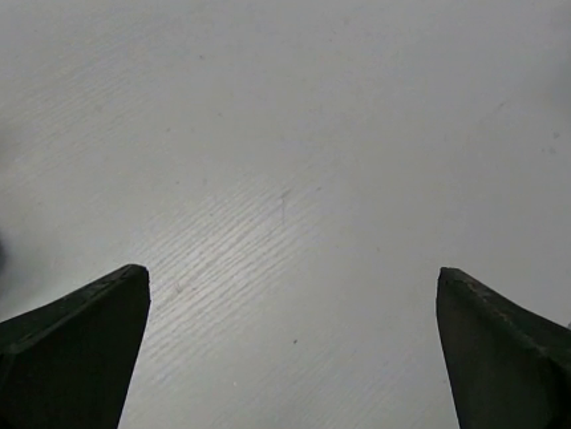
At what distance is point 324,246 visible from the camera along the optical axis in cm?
37.5

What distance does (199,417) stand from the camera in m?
0.33

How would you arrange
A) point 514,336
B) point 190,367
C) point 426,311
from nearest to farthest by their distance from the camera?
point 514,336 → point 190,367 → point 426,311

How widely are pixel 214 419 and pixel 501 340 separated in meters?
0.27

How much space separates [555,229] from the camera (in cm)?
39.7

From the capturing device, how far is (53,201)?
1.208 feet

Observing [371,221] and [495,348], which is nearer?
[495,348]

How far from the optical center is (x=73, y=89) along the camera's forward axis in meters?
0.40

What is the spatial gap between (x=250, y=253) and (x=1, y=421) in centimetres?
28.6

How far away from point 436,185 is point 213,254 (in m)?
0.18

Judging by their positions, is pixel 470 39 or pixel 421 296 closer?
pixel 421 296

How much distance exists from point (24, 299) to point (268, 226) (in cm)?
16.8

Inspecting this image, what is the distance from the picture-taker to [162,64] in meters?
0.42

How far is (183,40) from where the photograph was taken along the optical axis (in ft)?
1.40

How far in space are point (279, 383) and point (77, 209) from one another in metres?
0.18

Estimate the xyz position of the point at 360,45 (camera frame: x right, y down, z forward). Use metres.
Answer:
(0.064, -0.143, 0.442)

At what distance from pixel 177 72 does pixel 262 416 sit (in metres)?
0.26

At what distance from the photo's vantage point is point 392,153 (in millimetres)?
407

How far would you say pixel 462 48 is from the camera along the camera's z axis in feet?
1.48

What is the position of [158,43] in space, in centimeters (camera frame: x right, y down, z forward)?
(-10.1, -13.7, 42.3)

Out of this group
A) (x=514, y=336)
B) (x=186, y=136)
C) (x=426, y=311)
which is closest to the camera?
(x=514, y=336)

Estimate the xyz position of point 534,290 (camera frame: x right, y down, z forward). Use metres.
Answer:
(0.185, 0.056, 0.378)

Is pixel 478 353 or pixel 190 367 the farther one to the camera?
pixel 190 367
